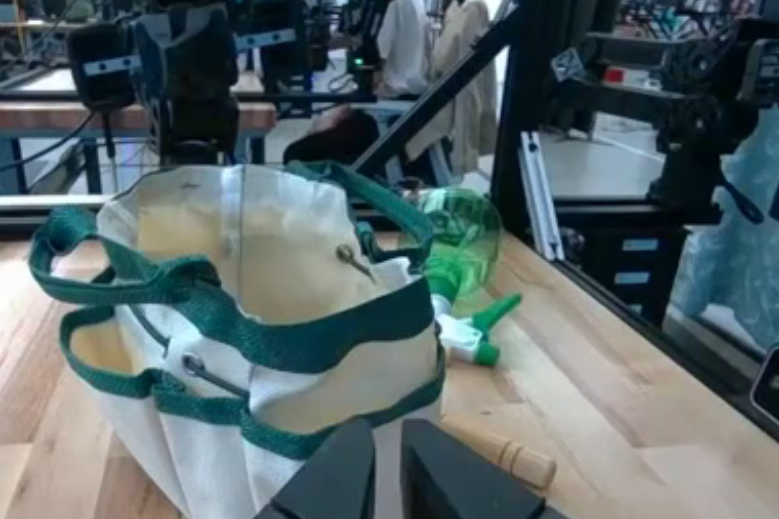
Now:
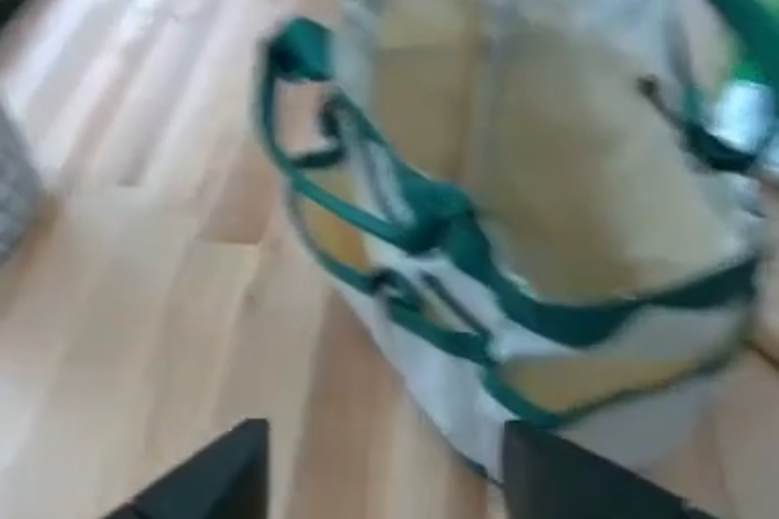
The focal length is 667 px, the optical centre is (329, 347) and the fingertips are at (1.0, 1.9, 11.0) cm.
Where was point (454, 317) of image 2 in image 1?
[213, 388]
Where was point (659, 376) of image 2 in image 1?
[384, 406]
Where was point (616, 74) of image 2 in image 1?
[320, 250]
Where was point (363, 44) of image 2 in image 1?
[123, 231]
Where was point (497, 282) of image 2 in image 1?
[239, 328]
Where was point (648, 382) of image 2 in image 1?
[377, 410]
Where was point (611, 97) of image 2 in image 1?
[323, 266]
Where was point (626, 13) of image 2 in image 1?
[316, 206]
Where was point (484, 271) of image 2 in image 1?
[229, 326]
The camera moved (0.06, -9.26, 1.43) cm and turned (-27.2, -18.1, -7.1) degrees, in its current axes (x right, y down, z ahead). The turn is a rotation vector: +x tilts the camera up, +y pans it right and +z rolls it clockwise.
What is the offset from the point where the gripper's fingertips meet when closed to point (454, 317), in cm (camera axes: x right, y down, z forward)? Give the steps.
Match in image 1: (213, 388)
Lens distortion: small
Corrected for the turn = (213, 388) rotated by (27.2, 18.1, 7.1) degrees = (445, 50)
Parallax in y = 50 - 317 = -267 px
Pixels from centre = 50 - 347 = -297 px
Depth = (focal length · move down - pixels from centre · move ahead) / parallax = (667 · (-9.26) - (-297) · 1.43) / (-267) = (-6176.42 - (-424.71)) / (-267) = -5751.71 / (-267) = 21.5 cm
Right of the camera = (x - centre x) · depth / focal length = (454 - 329) · 21.5 / 667 = 4.0 cm
Down from the camera = (y - centre y) · depth / focal length = (317 - 347) · 21.5 / 667 = -1.0 cm
From the fingertips = (right, down, depth) - fingertips = (4.0, -1.0, 21.5) - (1.0, 1.9, 11.0) = (3.0, -2.9, 10.5) cm
Is that point where the fingertips would close? no
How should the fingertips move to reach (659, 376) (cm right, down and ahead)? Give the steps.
Match in image 1: (384, 406)
Lens distortion: small
Corrected for the turn = (384, 406) rotated by (27.2, 18.1, 7.1) degrees = (639, 87)
Parallax in y = 87 - 376 = -289 px
Pixels from centre = 87 - 347 = -260 px
Depth = (focal length · move down - pixels from centre · move ahead) / parallax = (667 · (-9.26) - (-260) · 1.43) / (-289) = (-6176.42 - (-371.8)) / (-289) = -5804.62 / (-289) = 20.1 cm
Right of the camera = (x - centre x) · depth / focal length = (659 - 329) · 20.1 / 667 = 9.9 cm
Down from the camera = (y - centre y) · depth / focal length = (376 - 347) · 20.1 / 667 = 0.9 cm
From the fingertips = (right, down, depth) - fingertips = (9.9, 0.9, 20.1) - (1.0, 1.9, 11.0) = (8.9, -1.0, 9.1) cm
Is that point where the fingertips would close? no
